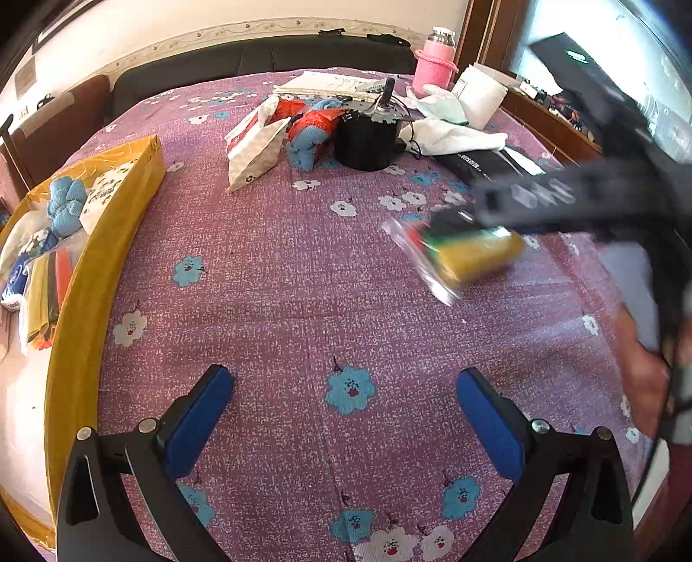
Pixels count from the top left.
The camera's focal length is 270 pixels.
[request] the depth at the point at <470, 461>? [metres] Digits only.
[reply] 0.098
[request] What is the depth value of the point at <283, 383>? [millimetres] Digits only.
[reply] 114
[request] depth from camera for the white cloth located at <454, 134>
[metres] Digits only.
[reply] 0.223
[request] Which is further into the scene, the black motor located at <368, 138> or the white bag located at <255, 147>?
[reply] black motor
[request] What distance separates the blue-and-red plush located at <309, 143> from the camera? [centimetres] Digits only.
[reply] 19.7
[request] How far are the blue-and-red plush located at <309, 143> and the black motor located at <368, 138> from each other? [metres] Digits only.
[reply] 0.050
